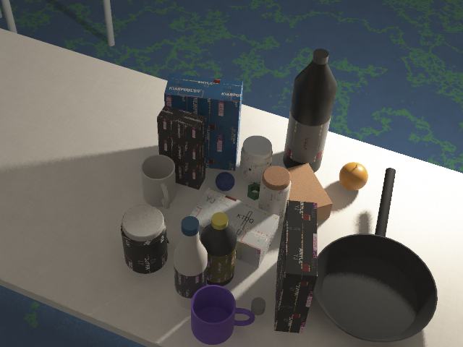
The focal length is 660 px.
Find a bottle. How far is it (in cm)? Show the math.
Pixel: (189, 263)
Edges: (173, 262), (207, 262)
Apparent span = 207 - 173 = 34 px
Actual span ≈ 5.8 cm
Depth = focal length * actual span / apparent span = 660 * 5.8 / 34 = 112.6 cm
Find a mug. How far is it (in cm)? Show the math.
Pixel: (160, 187)
Edges: (157, 154), (159, 206)
Apparent span = sqrt((159 - 157)^2 + (206 - 154)^2) = 52 px
Actual span ≈ 10.9 cm
Depth = focal length * actual span / apparent span = 660 * 10.9 / 52 = 138.3 cm
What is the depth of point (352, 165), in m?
1.44
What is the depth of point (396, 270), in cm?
132.5
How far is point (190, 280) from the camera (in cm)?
117.8
